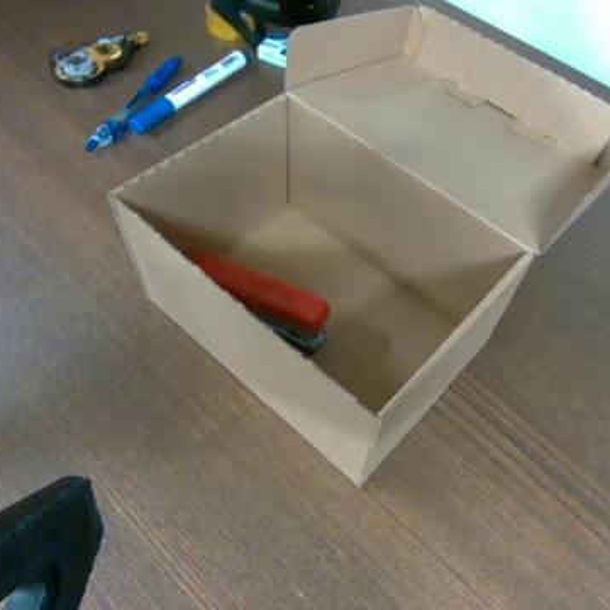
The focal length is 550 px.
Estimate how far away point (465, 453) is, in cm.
33.7
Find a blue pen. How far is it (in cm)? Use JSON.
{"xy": [109, 134], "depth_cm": 45.2}
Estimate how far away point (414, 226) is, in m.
0.354
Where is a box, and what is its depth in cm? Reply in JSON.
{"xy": [388, 188], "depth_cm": 34.9}
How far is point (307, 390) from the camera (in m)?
0.278
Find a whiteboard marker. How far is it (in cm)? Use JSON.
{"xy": [188, 92], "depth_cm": 48.4}
